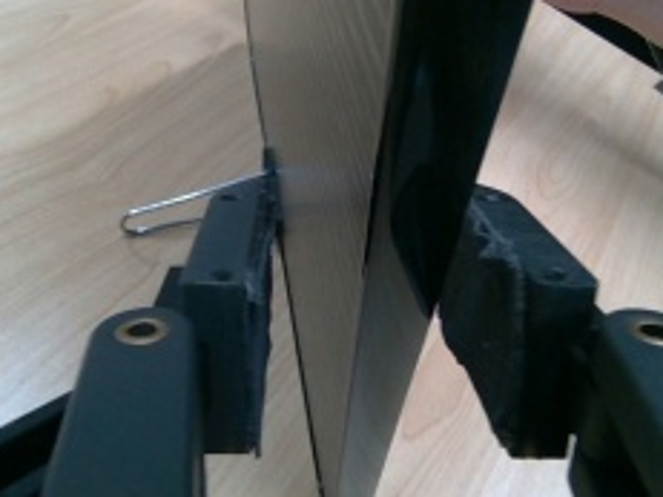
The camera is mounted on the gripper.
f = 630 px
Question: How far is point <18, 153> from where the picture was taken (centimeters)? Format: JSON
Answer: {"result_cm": 28.0}

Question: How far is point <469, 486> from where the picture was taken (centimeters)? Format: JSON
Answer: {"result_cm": 26.0}

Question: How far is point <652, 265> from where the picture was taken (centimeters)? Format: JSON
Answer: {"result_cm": 39.6}

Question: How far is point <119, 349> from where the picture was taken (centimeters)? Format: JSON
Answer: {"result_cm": 7.0}

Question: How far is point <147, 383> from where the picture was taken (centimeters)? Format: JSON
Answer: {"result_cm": 6.6}

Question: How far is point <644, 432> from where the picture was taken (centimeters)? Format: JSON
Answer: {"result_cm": 6.4}

